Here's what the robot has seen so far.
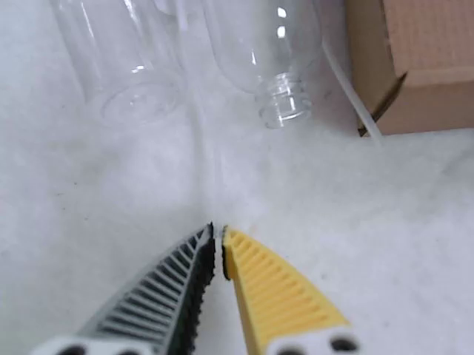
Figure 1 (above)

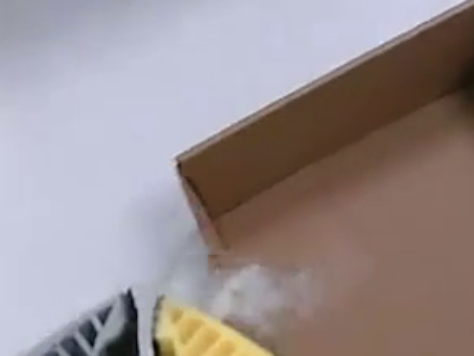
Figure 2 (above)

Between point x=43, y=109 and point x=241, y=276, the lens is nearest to point x=241, y=276.
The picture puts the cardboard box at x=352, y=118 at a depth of 330 mm.
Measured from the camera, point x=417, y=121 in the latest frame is 345 mm away.
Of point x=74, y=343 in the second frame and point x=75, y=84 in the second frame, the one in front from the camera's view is point x=74, y=343 in the second frame.
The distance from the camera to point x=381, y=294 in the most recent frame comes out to 322 mm.
